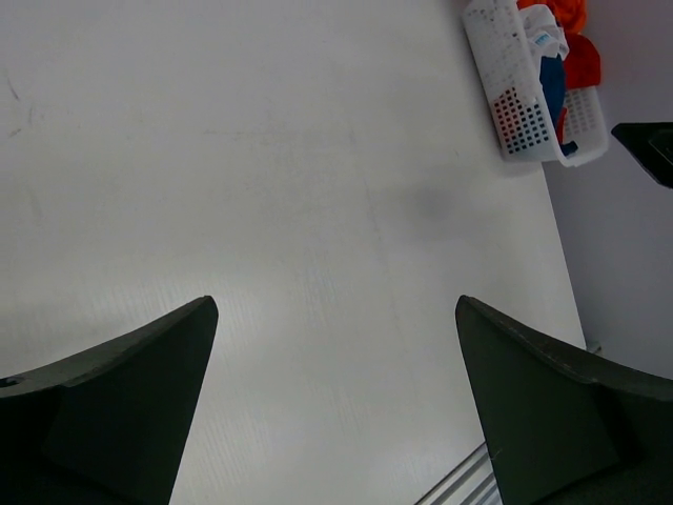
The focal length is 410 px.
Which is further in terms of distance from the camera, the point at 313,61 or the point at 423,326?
the point at 423,326

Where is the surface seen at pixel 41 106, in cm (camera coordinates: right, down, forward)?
(-22.3, -11.4, 30.5)

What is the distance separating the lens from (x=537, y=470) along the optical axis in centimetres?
9.0

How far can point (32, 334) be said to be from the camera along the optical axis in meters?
0.283

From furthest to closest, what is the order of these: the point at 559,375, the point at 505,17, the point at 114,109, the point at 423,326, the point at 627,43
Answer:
the point at 627,43 → the point at 505,17 → the point at 423,326 → the point at 114,109 → the point at 559,375

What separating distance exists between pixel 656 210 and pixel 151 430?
3.004 feet

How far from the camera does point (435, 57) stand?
0.639 meters

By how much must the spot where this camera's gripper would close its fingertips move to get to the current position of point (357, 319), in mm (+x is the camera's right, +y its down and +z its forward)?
(22, 50, 314)

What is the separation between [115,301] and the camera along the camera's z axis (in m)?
0.318

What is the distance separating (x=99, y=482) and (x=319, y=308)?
0.356m

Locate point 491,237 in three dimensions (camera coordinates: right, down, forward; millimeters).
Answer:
(246, -35, 664)

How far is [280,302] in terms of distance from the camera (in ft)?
1.335

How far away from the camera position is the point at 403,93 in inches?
22.63

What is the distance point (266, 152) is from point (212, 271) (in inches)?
5.41

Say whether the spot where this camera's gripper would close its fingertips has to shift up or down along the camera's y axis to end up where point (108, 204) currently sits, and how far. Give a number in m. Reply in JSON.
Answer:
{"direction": "up", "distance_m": 0.060}

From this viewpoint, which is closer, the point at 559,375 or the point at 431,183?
the point at 559,375

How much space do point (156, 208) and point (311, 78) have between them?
9.56 inches

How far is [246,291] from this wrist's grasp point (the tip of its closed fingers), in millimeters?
252

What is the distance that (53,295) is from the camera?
29.4 centimetres

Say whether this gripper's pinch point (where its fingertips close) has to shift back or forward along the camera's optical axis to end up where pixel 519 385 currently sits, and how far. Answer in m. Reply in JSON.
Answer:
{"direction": "back", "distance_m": 0.051}

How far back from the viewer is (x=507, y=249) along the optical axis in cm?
69.0

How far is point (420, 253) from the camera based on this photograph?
0.548 m

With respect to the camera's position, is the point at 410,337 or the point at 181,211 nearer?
the point at 181,211

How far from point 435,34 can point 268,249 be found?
1.568 feet

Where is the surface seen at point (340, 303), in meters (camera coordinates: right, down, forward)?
(0.001, 0.048, 0.452)

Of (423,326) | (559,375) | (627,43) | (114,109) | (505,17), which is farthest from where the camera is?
(627,43)

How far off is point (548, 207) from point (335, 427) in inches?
25.04
